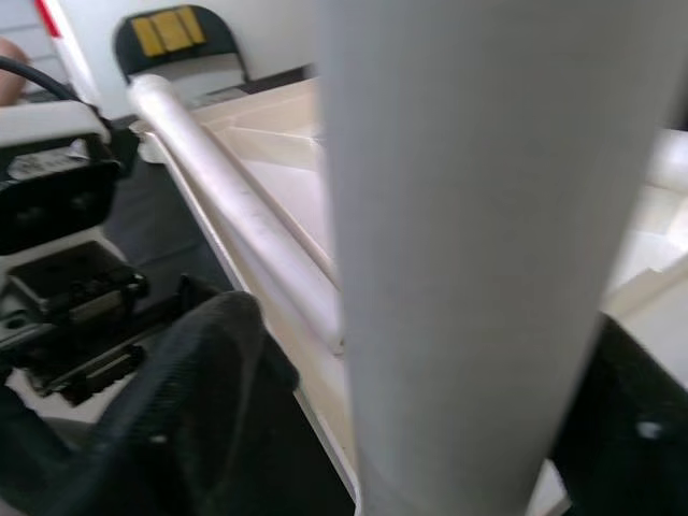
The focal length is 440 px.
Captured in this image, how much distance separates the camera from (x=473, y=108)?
3.9cm

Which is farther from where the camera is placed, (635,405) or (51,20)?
(51,20)

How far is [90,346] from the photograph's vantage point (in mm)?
164

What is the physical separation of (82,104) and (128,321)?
84 mm

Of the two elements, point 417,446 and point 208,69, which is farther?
point 208,69

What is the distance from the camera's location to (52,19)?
82.9cm

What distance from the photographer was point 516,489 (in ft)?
0.222

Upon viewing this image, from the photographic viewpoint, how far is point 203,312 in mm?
90

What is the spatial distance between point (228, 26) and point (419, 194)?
0.992 m

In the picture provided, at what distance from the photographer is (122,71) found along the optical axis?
0.854 m

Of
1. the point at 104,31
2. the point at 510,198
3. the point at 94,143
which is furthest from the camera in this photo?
the point at 104,31

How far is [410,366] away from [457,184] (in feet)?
0.082

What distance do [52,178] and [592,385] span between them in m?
0.135

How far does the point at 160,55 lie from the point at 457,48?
98.5 cm

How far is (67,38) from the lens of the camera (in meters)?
0.827

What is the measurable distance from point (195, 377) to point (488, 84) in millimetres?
55

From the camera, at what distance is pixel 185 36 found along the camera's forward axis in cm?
86.6

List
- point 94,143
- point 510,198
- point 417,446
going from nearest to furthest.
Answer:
point 510,198, point 417,446, point 94,143

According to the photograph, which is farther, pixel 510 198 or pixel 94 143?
pixel 94 143

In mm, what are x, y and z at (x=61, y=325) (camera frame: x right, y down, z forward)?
(-93, 23, 143)

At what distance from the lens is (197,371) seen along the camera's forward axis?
0.218 feet

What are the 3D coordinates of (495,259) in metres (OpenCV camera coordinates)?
(0.016, 0.001, 0.045)

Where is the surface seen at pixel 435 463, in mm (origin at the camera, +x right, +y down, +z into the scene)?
(13, 30, 63)
